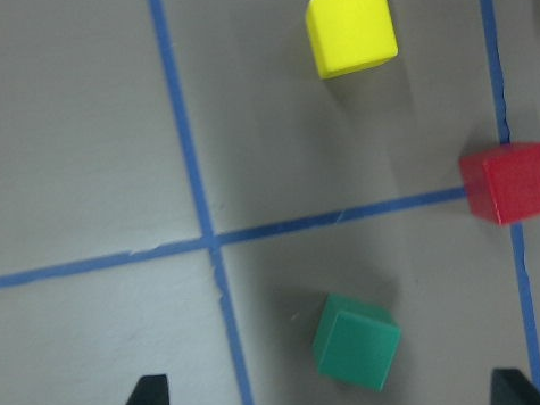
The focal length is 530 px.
Left/right offset of the red block with respect to the end effector (inches)? Reply in plain English.
Answer:
That's 5.6 in right.
how far in front of the tool tip is the red block, along the approach
[inches] Reply in plain English.
Answer:
Something like 8.4 in.
